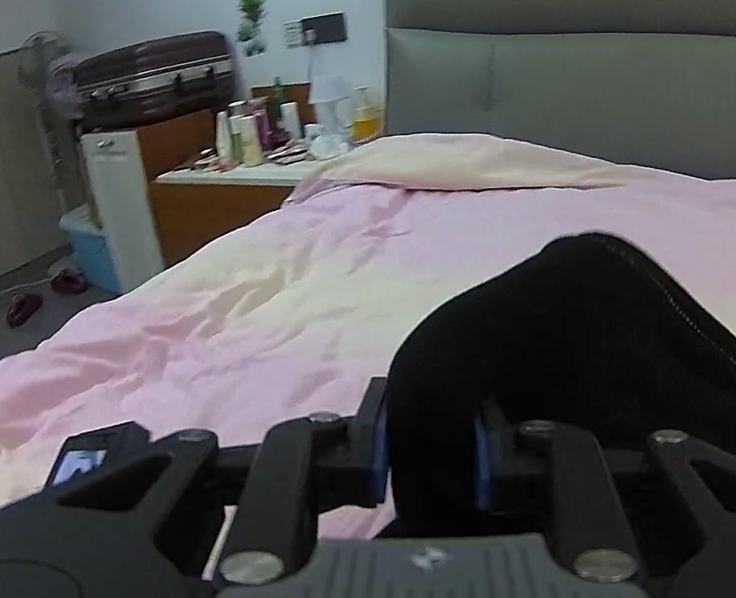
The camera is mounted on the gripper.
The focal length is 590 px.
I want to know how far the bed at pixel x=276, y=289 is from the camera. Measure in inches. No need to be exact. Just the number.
30

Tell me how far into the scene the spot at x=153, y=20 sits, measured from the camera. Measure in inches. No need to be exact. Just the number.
91

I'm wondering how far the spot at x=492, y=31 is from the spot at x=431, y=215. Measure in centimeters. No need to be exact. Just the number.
64

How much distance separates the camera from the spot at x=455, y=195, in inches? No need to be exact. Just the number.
39

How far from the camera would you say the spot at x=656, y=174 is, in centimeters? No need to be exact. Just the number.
89

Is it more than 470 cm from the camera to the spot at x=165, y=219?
No.

